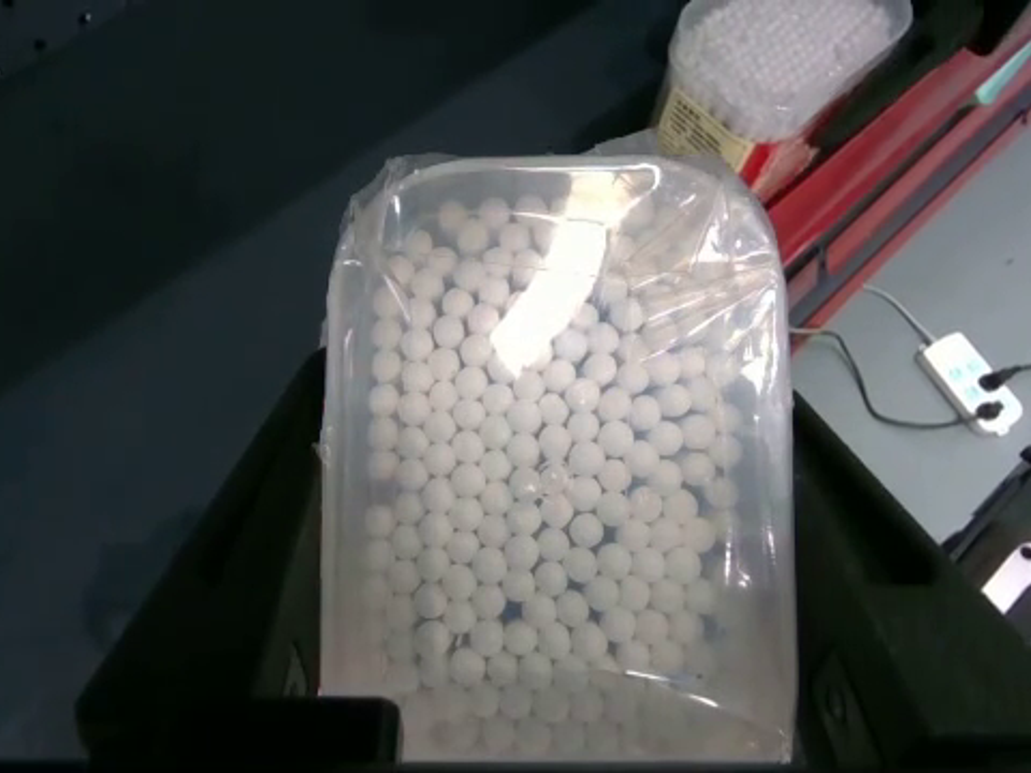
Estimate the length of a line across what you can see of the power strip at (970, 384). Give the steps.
True span ≈ 18.9 cm
Edge pixels: (935, 343), (1008, 430)
Span in pixels = √((1008 − 935)² + (430 − 343)²) = 114 px
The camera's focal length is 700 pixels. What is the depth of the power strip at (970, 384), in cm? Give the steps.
Distance = focal length × true span / span in pixels = 700 × 18.9 / 114 = 116.1 cm
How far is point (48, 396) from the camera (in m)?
0.299
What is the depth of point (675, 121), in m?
0.280
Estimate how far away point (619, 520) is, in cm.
10.8
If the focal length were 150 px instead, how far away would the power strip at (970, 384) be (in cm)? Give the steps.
Distance = focal length × true span / span in pixels = 150 × 18.9 / 114 = 24.9 cm
